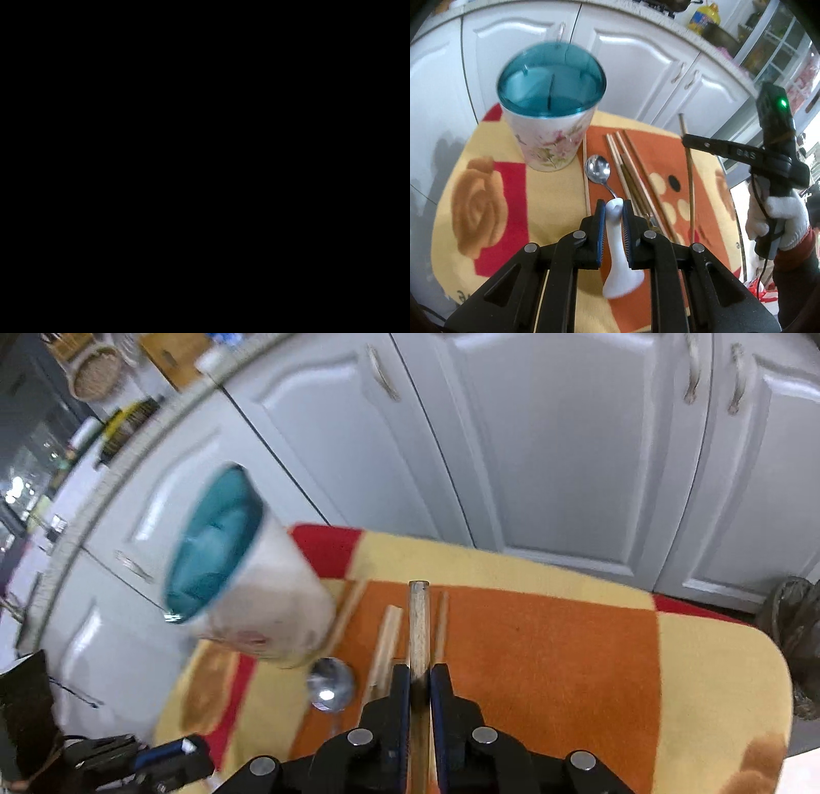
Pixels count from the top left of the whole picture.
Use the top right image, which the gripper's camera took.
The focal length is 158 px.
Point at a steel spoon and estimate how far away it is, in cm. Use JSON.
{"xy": [598, 169], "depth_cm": 21.8}
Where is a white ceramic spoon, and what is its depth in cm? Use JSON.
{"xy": [618, 245], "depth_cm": 12.3}
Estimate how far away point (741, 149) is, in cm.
11.1
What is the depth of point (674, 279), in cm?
4.7
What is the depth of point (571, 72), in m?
0.177
